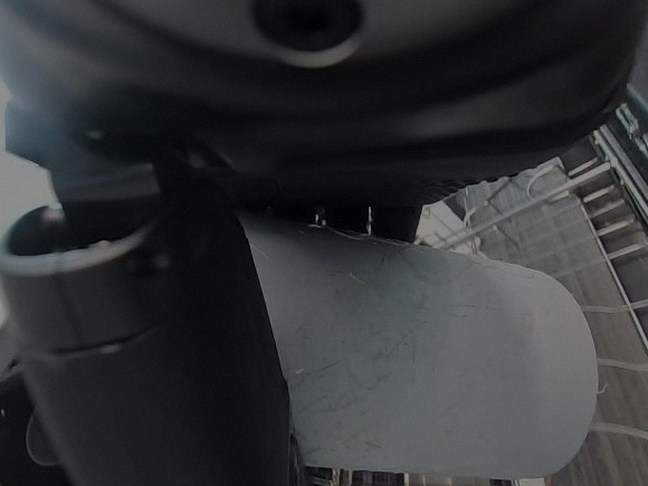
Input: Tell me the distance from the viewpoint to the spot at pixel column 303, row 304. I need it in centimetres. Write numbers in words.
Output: Nine centimetres.
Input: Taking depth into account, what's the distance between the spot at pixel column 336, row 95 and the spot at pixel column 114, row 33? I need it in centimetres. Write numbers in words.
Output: Three centimetres.
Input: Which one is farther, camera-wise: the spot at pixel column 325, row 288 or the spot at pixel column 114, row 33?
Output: The spot at pixel column 325, row 288.
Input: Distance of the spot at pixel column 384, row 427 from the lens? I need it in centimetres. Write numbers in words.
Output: Nine centimetres.
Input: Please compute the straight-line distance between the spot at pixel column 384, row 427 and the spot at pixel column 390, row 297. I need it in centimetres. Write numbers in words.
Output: Three centimetres.
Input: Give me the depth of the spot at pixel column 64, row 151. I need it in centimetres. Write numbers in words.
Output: Five centimetres.
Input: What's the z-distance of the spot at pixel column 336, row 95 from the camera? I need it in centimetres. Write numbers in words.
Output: Five centimetres.
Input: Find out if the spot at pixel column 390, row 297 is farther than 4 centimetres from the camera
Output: Yes.
